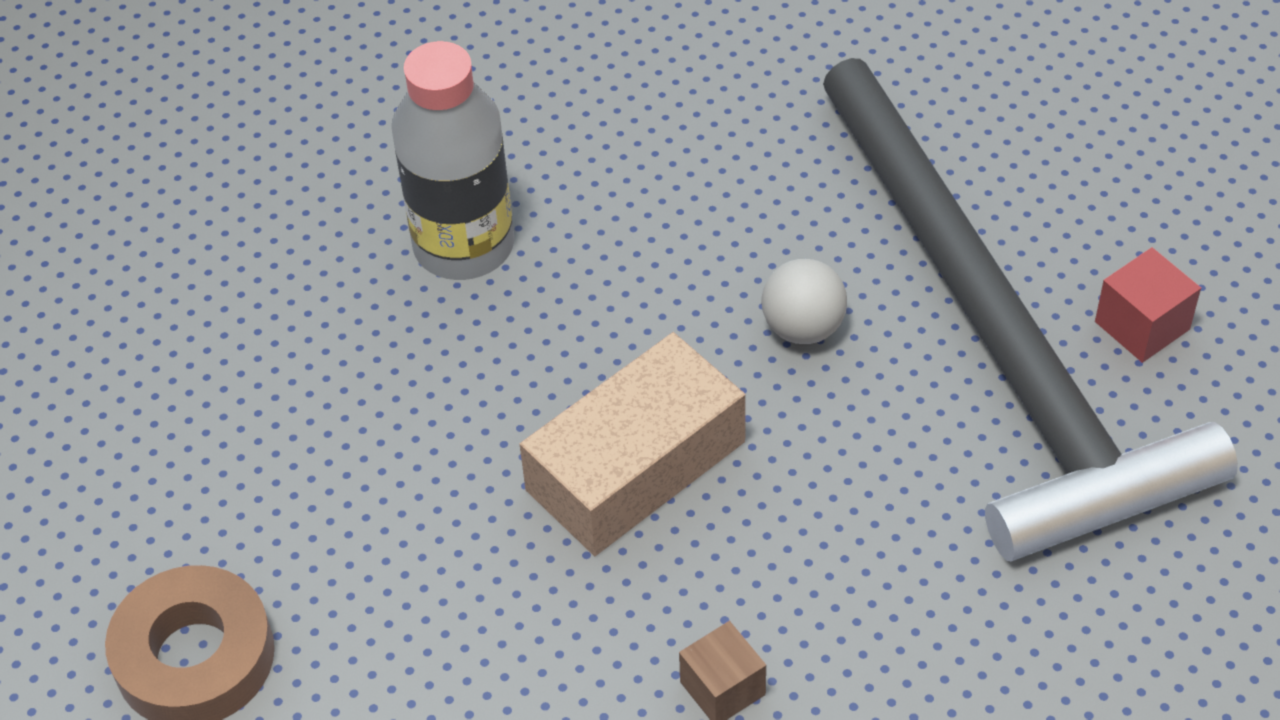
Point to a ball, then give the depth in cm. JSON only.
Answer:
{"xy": [804, 301], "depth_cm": 101.8}

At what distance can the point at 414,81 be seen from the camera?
0.991 meters

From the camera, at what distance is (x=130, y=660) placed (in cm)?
93.5

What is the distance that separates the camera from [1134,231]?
1.083 metres

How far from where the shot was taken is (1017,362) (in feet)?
3.315

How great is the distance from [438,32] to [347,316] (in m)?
0.193

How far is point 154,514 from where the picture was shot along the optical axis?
3.287ft

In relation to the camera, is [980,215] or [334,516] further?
[980,215]

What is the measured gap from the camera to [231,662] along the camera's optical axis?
0.933m

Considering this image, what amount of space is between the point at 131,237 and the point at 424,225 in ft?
0.517

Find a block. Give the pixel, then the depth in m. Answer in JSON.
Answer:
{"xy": [1147, 304], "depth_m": 1.016}

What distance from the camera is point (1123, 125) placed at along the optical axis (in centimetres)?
112.5

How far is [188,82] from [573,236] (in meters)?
0.232

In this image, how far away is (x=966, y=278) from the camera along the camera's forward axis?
1040 millimetres

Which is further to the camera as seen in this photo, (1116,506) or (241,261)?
(241,261)

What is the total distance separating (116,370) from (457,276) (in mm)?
167

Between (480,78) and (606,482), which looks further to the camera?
(480,78)

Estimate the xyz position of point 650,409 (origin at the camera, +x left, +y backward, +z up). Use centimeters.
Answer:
(-0.5, -98.1, -2.2)

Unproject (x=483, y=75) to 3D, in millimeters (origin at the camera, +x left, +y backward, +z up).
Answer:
(82, -1161, 148)
